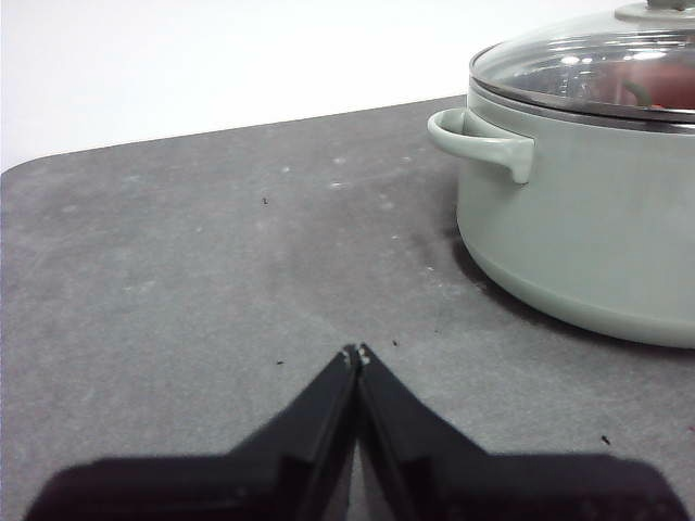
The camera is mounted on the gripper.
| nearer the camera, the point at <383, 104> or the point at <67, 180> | The point at <67, 180>. |
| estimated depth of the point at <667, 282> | 244mm. |
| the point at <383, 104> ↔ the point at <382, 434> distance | 770mm. |
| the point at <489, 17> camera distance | 767mm. |
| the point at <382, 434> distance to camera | 86mm. |
